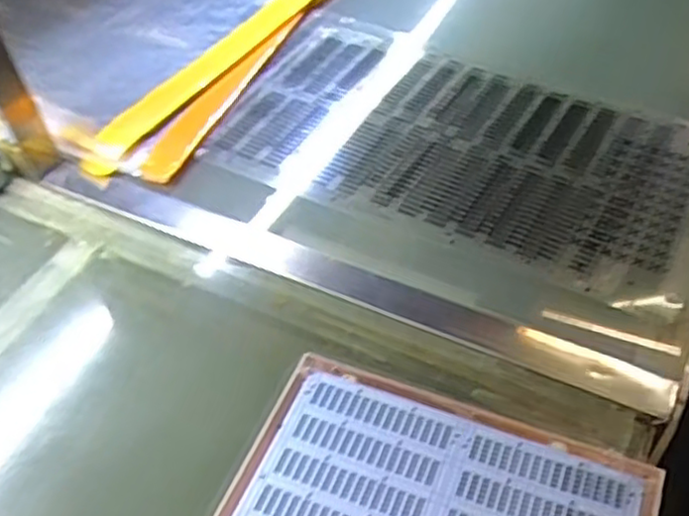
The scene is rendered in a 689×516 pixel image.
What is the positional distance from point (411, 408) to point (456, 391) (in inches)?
1.24

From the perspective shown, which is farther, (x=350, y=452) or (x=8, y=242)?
(x=8, y=242)

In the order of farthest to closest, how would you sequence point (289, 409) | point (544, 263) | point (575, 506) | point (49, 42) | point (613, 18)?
point (613, 18) → point (49, 42) → point (544, 263) → point (289, 409) → point (575, 506)

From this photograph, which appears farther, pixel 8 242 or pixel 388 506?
pixel 8 242

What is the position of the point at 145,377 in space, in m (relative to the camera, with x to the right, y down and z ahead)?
(-0.125, 0.076, 0.442)

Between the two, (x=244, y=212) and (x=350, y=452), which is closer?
(x=350, y=452)

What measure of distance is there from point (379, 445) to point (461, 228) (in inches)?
7.19

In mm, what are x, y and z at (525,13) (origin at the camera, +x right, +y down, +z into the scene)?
(314, -421, 1221)

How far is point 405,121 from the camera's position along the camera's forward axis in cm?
59.2

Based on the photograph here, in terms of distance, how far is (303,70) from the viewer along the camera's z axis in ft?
2.11

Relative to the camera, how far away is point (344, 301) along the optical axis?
0.47m

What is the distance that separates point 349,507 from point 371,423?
5.2 centimetres

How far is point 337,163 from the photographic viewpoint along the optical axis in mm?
558

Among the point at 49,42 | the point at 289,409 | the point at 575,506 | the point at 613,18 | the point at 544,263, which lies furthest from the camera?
the point at 613,18

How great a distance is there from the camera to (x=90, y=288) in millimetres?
486

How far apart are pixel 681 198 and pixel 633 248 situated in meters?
0.07

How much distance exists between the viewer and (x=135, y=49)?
0.67 metres

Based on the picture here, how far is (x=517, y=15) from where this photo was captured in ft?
4.04

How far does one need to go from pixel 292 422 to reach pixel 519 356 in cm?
14.7

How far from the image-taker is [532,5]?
3.975 ft

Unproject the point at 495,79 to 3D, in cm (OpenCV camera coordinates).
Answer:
(13.2, -15.4, 61.3)

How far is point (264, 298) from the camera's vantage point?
0.48 m

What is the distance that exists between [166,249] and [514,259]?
0.814ft
